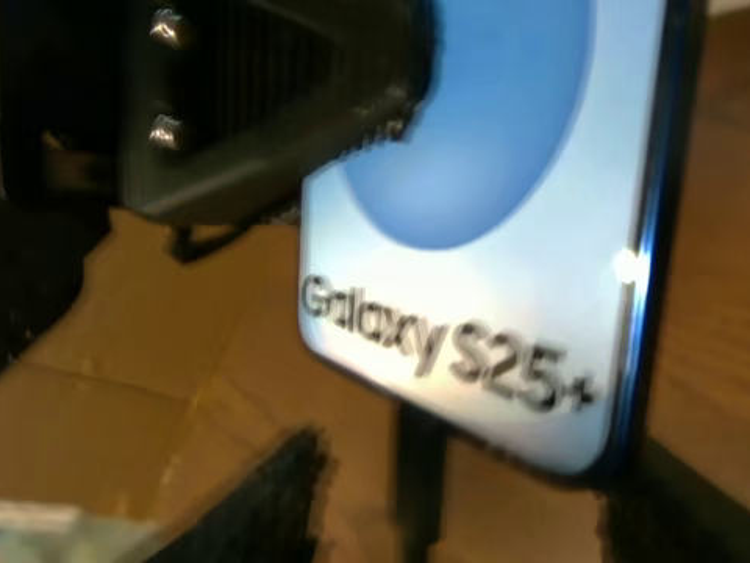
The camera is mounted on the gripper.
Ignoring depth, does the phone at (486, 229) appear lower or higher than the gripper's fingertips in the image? higher
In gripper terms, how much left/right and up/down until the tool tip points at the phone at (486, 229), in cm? 0.6 cm to the right, 4.9 cm up
